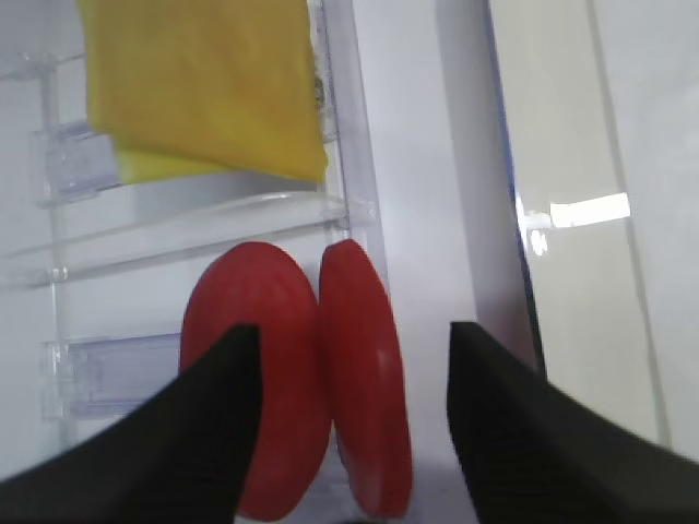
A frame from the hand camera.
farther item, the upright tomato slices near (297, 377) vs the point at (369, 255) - The point at (369, 255)
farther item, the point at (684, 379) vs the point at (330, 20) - The point at (330, 20)
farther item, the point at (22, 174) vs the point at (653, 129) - The point at (22, 174)
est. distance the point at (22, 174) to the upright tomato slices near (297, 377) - 8 inches
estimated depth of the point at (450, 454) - 8 inches
